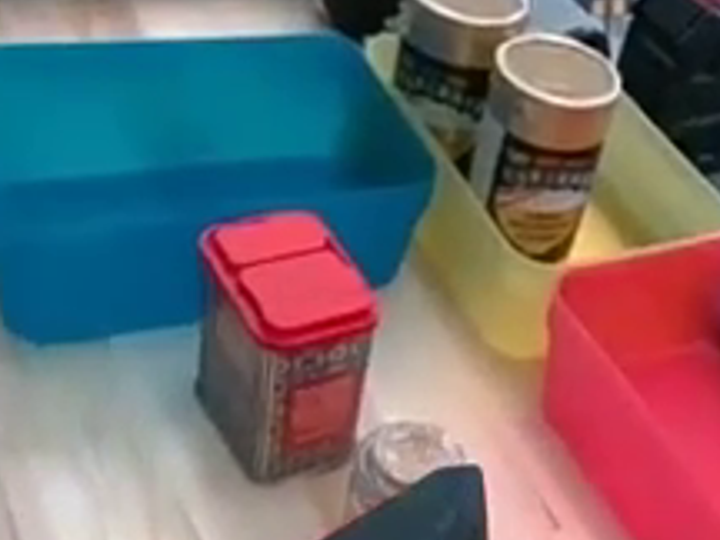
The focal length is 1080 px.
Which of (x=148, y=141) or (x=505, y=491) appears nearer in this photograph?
(x=505, y=491)

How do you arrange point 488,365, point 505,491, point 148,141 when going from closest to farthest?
1. point 505,491
2. point 488,365
3. point 148,141

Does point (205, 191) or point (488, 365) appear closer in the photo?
point (488, 365)

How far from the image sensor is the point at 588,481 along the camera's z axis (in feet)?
1.482

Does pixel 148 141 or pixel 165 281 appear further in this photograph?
pixel 148 141

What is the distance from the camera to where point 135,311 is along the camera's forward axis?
48.5cm

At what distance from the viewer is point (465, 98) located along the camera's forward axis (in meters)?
0.539

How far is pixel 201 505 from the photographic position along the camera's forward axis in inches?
16.82

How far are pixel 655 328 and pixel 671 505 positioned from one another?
123mm

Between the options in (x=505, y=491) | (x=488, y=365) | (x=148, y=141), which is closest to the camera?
(x=505, y=491)

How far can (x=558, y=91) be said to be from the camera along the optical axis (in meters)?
0.485

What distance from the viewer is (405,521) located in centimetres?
9.2

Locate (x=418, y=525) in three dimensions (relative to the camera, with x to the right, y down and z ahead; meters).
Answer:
(0.005, 0.021, 0.091)

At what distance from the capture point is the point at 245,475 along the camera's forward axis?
17.29 inches

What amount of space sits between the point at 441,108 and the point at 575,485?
200 mm

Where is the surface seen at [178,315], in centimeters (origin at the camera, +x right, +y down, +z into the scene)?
(-7.2, 2.0, 49.3)

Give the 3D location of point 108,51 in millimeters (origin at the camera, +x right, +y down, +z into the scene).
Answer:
(-106, -96, 537)

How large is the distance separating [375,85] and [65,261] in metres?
0.174

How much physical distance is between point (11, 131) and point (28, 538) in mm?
202

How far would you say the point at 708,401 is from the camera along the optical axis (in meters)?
0.498

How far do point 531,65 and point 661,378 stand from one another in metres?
0.159

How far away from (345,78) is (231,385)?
200mm

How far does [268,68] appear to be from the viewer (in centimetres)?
56.3
